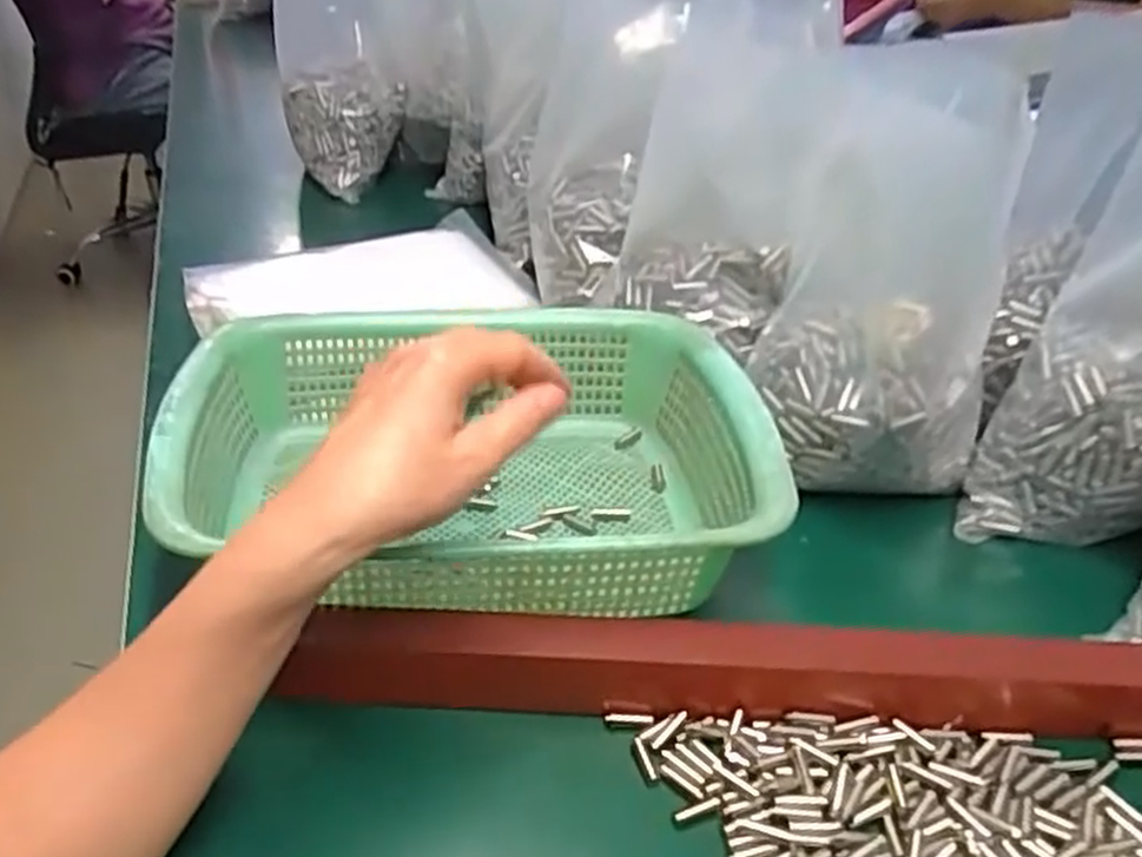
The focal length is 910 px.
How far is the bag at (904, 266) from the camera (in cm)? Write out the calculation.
Endpoints: (924, 42), (844, 494)
True size ≈ 24.5 cm
Size in the image = √((924 − 844)² + (494 − 42)²) = 459 px
Depth = focal length × true size ÷ size in the image = 910 × 24.5 ÷ 459 = 48.6 cm
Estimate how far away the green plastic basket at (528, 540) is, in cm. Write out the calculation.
Endpoints: (141, 475), (793, 471)
True size ≈ 34.8 cm
Size in the image = √((793 − 141)² + (475 − 471)²) = 652 px
Depth = focal length × true size ÷ size in the image = 910 × 34.8 ÷ 652 = 48.6 cm
